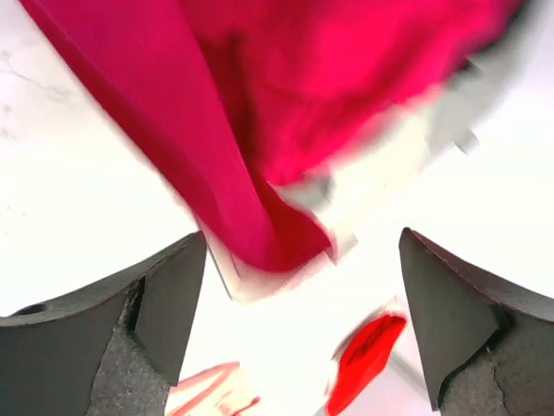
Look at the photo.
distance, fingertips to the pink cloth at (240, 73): 11.6 cm
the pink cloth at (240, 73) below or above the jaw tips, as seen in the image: above
